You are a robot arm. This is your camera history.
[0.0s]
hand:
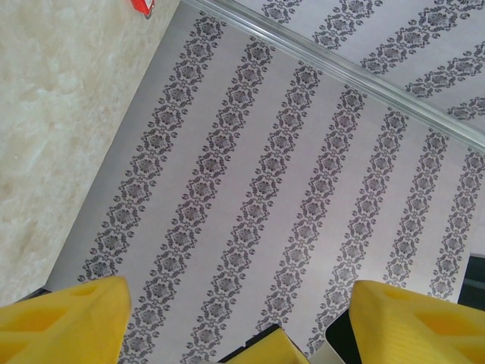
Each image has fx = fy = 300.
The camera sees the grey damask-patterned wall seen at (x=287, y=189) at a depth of 72 cm.
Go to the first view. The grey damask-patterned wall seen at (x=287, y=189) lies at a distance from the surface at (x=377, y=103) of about 34 cm.
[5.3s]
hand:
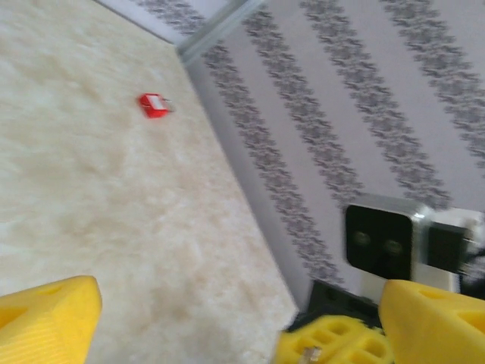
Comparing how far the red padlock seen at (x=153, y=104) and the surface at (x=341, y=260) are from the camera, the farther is the surface at (x=341, y=260).
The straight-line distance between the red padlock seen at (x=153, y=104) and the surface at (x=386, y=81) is 47 cm.
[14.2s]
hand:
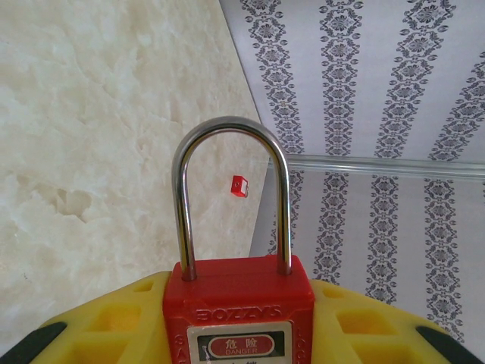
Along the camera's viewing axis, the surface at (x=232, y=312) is 7 cm out.
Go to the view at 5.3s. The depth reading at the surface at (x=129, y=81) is 52 cm.
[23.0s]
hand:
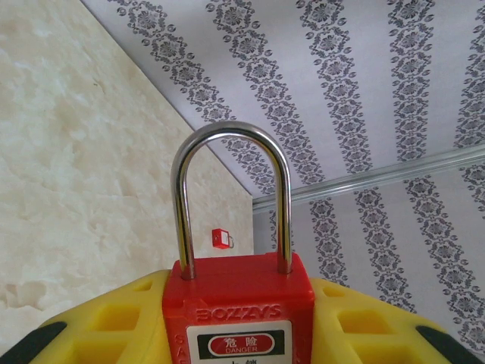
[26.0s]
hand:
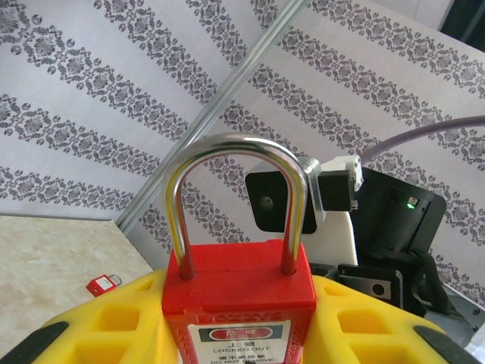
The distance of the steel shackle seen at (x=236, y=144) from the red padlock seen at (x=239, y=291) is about 4 cm.
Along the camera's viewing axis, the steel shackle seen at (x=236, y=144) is 6 cm out.
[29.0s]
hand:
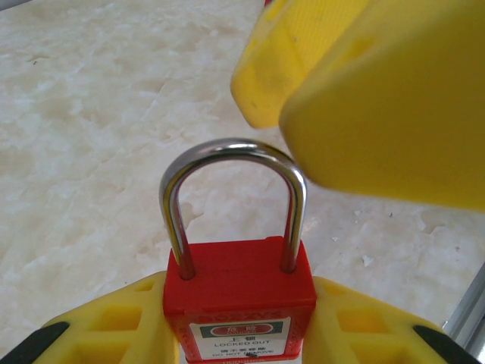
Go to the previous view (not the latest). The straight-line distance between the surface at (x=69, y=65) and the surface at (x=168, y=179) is 57 cm.
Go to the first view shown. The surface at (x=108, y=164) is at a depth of 64 cm.
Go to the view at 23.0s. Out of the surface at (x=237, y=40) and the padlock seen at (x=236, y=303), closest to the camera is the padlock seen at (x=236, y=303).
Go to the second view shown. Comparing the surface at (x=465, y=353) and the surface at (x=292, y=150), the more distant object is the surface at (x=292, y=150).
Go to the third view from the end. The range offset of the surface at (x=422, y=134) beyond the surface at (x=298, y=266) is 65 cm.
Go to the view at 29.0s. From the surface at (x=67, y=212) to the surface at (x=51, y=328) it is 30 cm.
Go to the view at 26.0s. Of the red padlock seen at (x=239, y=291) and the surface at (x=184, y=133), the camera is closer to the red padlock seen at (x=239, y=291).
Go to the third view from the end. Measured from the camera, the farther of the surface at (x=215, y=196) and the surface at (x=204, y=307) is the surface at (x=215, y=196).
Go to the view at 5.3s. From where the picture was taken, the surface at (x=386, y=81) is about 61 cm away.
